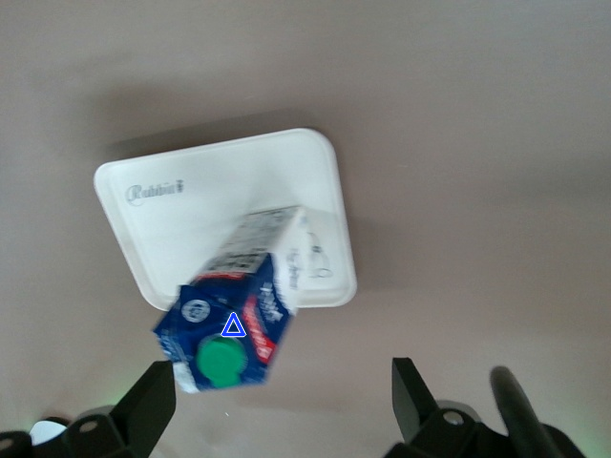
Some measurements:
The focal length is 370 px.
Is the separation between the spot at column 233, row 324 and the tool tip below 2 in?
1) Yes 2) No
2)

